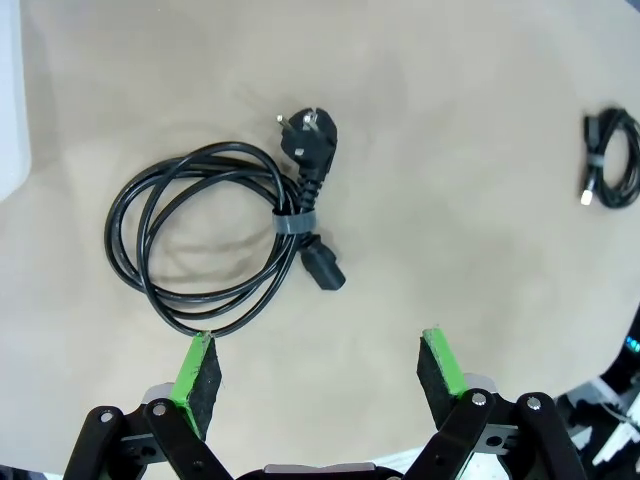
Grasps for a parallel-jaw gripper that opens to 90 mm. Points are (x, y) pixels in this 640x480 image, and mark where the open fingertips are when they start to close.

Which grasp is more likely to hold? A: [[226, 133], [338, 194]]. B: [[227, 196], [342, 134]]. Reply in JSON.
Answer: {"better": "B", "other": "slips"}

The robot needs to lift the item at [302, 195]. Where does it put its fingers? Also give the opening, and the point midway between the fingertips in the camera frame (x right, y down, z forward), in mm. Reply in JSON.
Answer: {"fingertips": [[164, 153], [208, 204]], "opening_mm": 46, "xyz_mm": [-88, -45, 227]}

